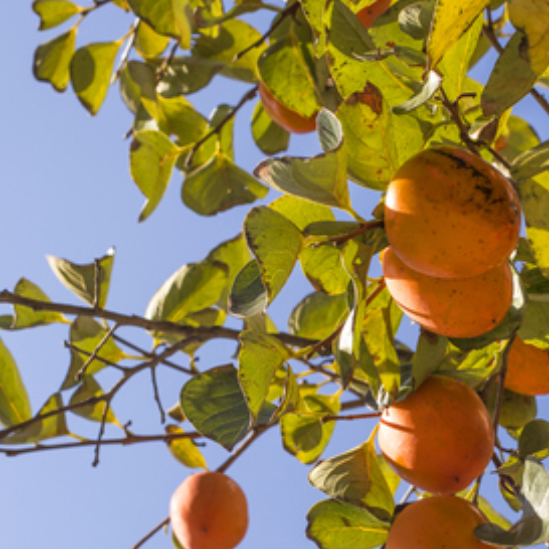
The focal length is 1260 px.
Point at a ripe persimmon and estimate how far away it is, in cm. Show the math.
Pixel: (451, 214)
Edge pixels: (393, 179), (515, 248)
Apparent size = sqrt((515 - 393)**2 + (248 - 179)**2) = 140 px
Real size ~ 6.7 cm
Distance from the camera = focal length * real size / apparent size = 1260 * 6.7 / 140 = 60.3 cm
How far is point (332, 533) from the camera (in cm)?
75.5
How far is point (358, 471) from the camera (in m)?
0.763
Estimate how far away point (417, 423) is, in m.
0.690
